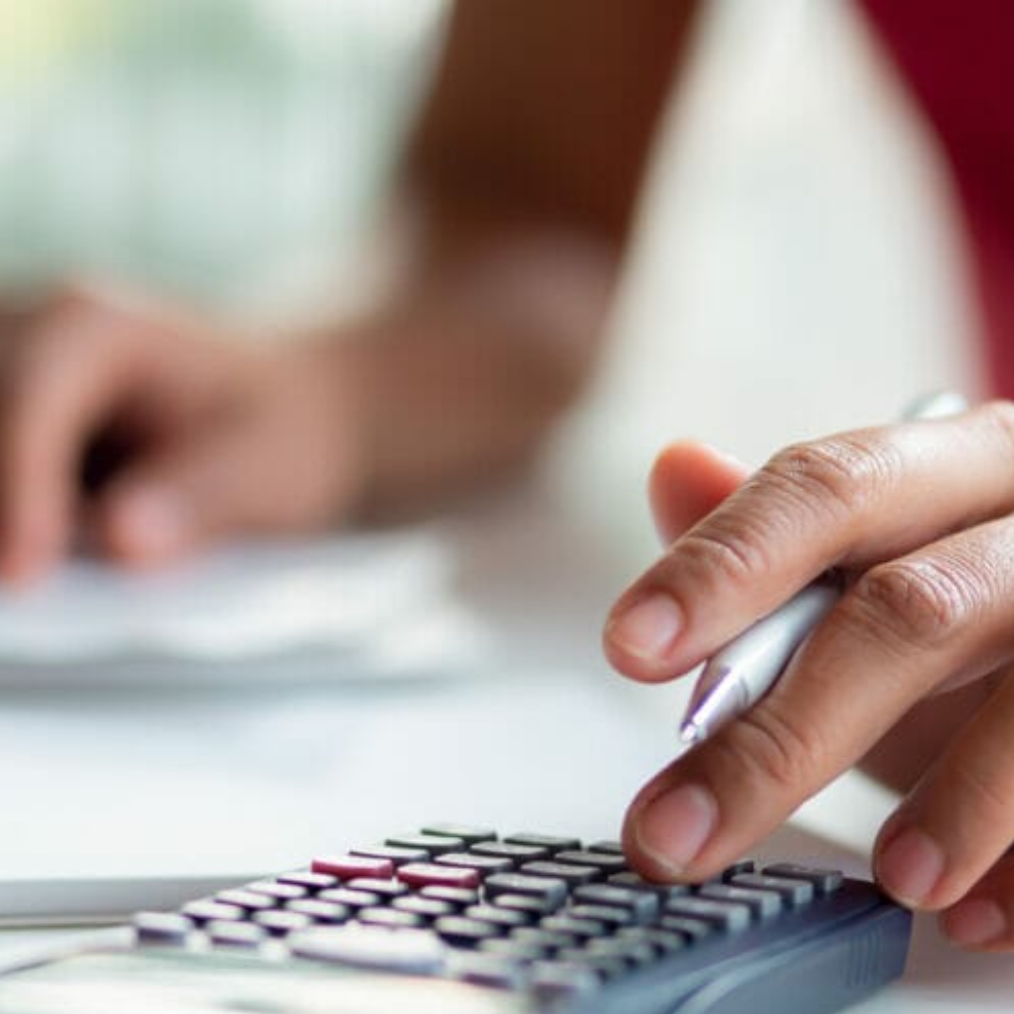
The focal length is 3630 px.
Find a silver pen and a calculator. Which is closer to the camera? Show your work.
Silver pen: at (776, 627), depth ≈ 64.5 cm
Calculator: at (391, 1010), depth ≈ 55.4 cm
Comparison: 55.4 < 64.5
Closer: calculator
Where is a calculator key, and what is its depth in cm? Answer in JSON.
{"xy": [370, 949], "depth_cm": 57.6}
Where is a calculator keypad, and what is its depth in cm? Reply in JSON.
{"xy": [487, 908], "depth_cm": 60.4}
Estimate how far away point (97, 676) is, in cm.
87.4
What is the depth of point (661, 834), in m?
0.62
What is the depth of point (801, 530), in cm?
64.4
